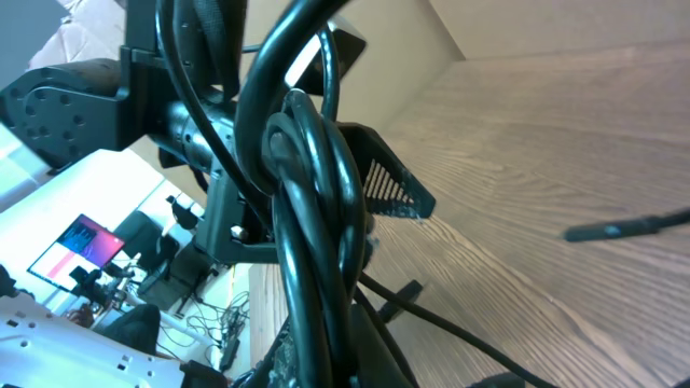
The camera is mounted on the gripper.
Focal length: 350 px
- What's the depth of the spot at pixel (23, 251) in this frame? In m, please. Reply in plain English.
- The range from the camera to the spot at pixel (23, 251) is 2.54 meters.
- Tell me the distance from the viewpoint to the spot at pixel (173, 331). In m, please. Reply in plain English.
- The camera's distance to the spot at pixel (173, 331) comes out to 2.80 meters.
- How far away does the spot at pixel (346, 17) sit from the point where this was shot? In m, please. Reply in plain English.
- From where the picture was taken, the spot at pixel (346, 17) is about 0.87 meters away.
